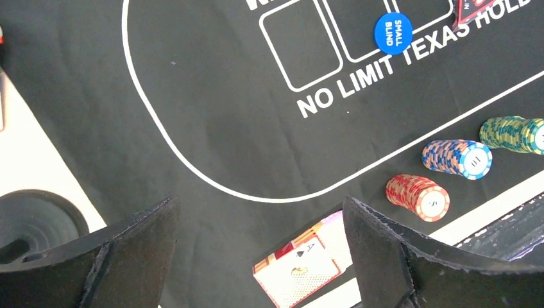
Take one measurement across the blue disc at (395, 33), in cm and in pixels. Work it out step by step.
Physical size ≈ 4.7 cm
Opposite edges: (374, 33), (412, 33)
Size in the image = 412 - 374 = 38 px
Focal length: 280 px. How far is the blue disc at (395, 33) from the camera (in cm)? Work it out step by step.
Distance from the camera = focal length × physical size / size in the image = 280 × 4.7 / 38 = 34.6 cm
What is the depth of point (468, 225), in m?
0.386
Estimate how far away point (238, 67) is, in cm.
31.2
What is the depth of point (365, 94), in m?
0.337
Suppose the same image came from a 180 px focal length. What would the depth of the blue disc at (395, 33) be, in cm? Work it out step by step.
Distance from the camera = focal length × physical size / size in the image = 180 × 4.7 / 38 = 22.3 cm
